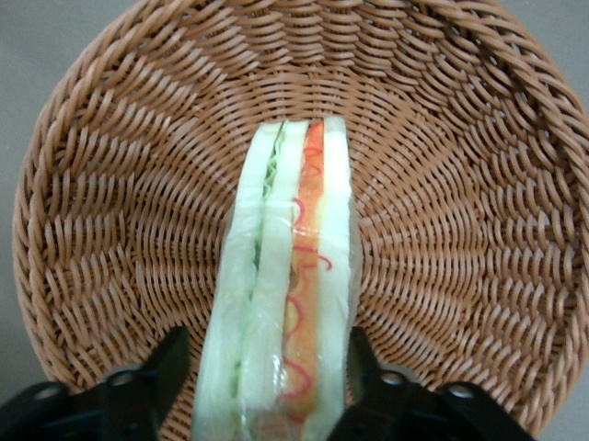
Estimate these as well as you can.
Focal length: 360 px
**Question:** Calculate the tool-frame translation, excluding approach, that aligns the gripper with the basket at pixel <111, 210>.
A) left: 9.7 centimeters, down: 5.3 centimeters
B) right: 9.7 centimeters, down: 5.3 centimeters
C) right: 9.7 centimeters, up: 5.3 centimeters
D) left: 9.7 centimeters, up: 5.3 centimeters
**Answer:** D

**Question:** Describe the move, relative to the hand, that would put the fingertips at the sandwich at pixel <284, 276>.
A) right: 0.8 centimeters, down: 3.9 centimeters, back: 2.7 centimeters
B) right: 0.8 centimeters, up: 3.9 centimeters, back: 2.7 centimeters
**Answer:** B

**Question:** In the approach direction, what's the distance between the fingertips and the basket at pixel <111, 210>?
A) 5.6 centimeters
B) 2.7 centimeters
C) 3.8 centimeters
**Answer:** A

